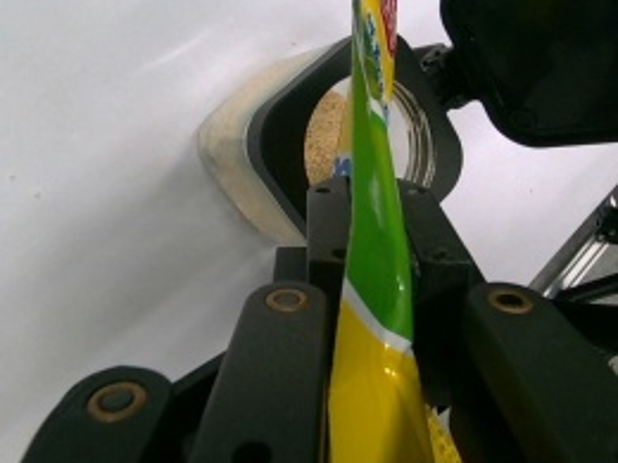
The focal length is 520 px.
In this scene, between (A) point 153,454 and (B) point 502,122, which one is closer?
(A) point 153,454

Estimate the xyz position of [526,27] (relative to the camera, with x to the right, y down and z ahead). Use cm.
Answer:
(7.2, -6.7, 16.7)

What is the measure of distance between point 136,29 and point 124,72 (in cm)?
1.9

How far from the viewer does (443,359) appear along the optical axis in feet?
0.30

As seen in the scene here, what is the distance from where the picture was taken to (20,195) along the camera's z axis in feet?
0.69

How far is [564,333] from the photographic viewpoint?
0.07m

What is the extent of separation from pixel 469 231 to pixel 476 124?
6.7 centimetres

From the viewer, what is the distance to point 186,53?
23.2cm

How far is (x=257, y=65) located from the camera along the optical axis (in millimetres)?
248

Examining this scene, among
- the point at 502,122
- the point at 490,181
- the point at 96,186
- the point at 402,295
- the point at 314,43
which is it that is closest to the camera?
the point at 402,295

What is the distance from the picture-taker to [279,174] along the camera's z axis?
6.84 inches

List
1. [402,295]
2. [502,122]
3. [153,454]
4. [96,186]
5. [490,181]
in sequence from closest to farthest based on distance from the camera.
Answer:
1. [153,454]
2. [402,295]
3. [502,122]
4. [96,186]
5. [490,181]

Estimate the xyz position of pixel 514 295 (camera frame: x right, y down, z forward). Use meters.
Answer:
(0.031, 0.010, 0.077)

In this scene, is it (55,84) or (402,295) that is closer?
(402,295)

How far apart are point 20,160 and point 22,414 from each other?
10.9 centimetres

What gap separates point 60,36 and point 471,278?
196 mm

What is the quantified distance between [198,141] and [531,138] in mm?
142

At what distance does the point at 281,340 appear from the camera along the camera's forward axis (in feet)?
0.23

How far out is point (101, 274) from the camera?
23.0cm

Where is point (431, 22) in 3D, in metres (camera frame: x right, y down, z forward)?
(0.070, -0.120, 0.291)

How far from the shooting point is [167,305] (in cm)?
24.7

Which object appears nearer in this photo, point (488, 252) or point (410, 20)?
point (410, 20)

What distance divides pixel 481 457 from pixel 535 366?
0.02 metres
